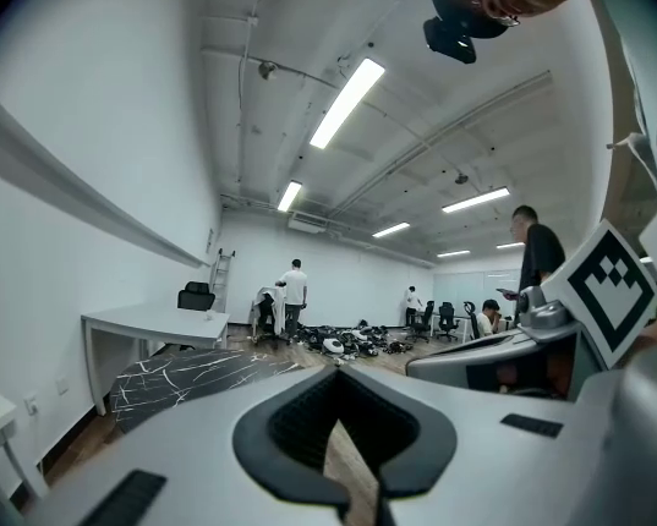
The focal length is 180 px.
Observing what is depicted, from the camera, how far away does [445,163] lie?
2.86 metres

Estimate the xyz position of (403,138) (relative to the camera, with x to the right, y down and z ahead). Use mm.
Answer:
(1102, -1900, 2414)

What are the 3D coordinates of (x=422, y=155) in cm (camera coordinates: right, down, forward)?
(163.5, -192.4, 282.6)

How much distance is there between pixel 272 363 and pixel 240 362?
158mm

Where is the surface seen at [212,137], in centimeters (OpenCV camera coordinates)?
(-165.6, -181.6, 215.2)

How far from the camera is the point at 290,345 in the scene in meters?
3.36

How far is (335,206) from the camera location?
4.69 meters

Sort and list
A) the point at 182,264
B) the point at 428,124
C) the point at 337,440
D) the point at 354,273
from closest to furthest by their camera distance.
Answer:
the point at 337,440 → the point at 428,124 → the point at 182,264 → the point at 354,273

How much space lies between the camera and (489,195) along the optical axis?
2575 millimetres

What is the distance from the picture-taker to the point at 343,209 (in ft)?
15.23

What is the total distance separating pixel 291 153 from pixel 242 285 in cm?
320.8

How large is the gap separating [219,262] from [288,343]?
8.390ft

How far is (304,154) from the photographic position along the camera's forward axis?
9.735ft

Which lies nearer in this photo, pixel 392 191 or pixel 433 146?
pixel 433 146

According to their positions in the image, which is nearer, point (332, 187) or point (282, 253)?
point (332, 187)

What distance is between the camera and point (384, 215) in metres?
5.30

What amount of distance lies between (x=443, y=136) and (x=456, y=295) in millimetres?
5448

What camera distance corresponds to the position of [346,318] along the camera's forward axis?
548.6cm

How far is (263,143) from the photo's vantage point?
8.646 ft

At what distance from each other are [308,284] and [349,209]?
2414 mm

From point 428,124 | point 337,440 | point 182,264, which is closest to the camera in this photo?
point 337,440

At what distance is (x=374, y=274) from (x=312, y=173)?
12.948 ft

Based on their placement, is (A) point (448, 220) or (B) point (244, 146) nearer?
(B) point (244, 146)
